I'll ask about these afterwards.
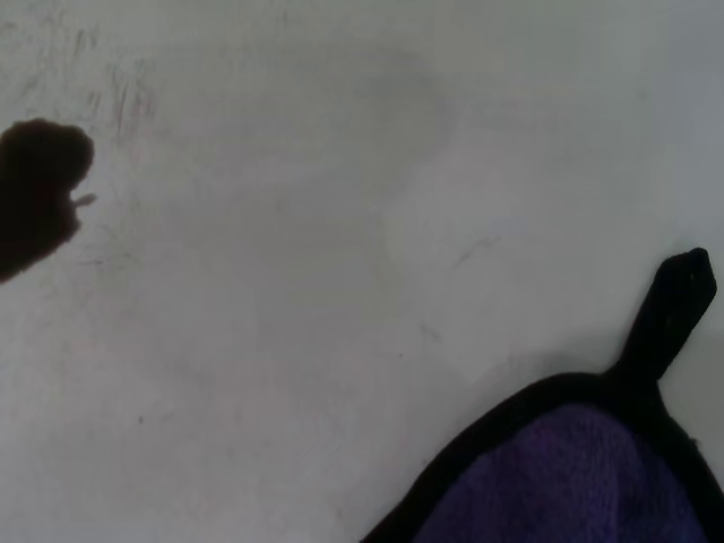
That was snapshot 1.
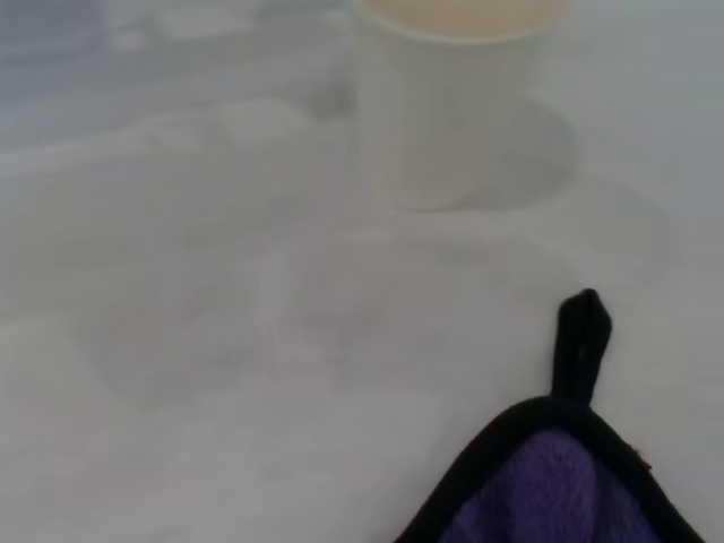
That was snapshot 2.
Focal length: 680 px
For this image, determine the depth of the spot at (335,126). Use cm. Around 29.2cm.
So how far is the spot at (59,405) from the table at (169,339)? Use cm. About 3.8cm, straight-line.
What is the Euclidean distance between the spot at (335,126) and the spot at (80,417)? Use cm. About 15.2cm apart.
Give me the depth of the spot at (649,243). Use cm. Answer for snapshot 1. It's about 23.7cm away.
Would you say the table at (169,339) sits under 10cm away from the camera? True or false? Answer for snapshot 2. false
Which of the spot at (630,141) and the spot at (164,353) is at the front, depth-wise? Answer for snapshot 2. That would be the spot at (164,353).
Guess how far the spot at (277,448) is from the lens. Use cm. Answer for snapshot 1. Close to 21.2cm.
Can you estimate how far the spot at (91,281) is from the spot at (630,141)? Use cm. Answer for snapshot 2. Best guess: 21.8cm.
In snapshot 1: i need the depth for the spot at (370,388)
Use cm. It's 21.9cm away.
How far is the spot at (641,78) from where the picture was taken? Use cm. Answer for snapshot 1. I'd estimate 25.1cm.
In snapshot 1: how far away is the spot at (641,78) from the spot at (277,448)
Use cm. My estimate is 18.2cm.
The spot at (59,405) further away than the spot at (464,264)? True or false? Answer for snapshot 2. false
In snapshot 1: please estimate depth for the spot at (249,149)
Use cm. The depth is 23.5cm.
